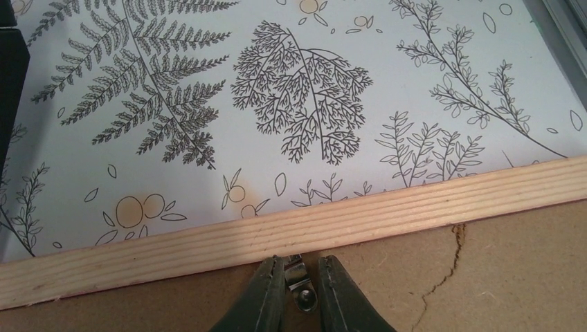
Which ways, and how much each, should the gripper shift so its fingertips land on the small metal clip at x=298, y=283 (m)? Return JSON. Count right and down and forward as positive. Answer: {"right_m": -0.001, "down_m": 0.006, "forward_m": 0.002}
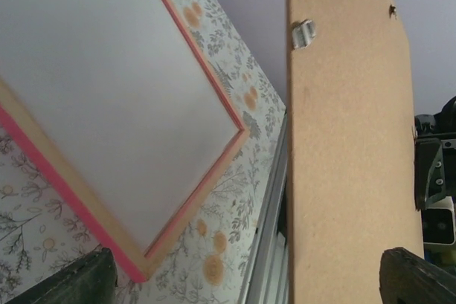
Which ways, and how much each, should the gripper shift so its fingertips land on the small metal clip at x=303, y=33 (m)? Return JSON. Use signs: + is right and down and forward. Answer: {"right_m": 0.022, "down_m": -0.060, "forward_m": 0.060}
